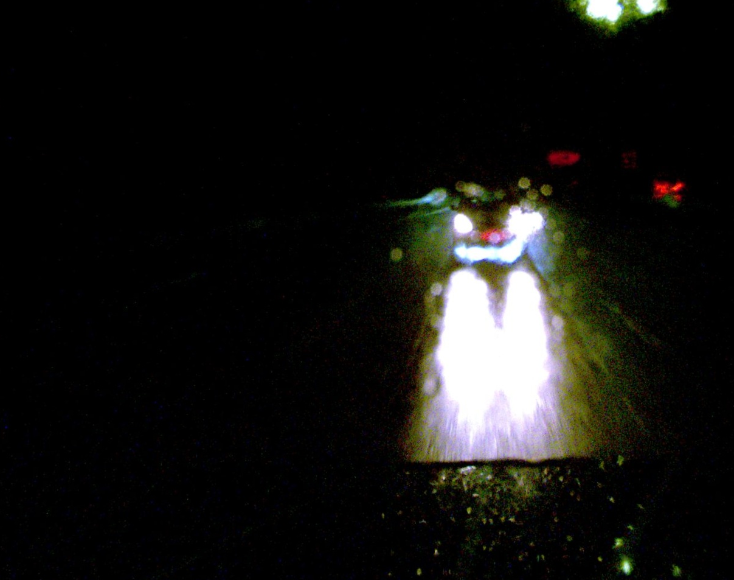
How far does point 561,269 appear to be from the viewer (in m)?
9.74

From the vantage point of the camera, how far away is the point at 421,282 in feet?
31.3

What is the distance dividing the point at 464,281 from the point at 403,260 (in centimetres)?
159

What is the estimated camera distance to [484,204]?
1132 centimetres

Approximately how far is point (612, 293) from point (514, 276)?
215 cm

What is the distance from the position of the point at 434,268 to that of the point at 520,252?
2.02m

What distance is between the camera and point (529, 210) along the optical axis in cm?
1172

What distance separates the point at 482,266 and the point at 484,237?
22.7 inches

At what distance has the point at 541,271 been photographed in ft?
32.0

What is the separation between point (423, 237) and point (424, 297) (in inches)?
346

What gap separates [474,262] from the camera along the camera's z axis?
11.0 meters

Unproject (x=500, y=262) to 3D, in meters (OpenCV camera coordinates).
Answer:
(2.58, -0.50, 10.83)

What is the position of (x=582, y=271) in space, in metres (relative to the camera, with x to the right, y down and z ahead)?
(3.74, -0.24, 9.40)

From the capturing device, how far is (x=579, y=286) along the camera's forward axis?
8.27 metres

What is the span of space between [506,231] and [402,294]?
12.4ft

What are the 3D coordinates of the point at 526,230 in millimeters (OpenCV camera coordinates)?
(3309, -1180, 11370)

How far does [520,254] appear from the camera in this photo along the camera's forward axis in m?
11.6

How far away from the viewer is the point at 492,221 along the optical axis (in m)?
11.4
